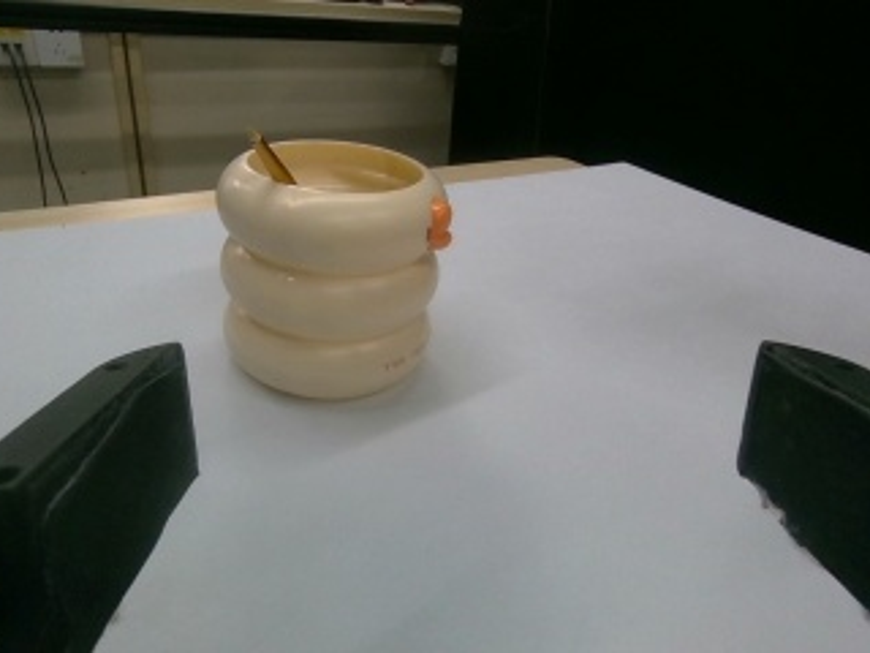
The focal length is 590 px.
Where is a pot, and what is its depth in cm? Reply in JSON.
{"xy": [330, 268], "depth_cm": 23.6}
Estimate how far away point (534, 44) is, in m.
1.46
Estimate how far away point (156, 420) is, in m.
0.08
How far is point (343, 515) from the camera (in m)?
0.22
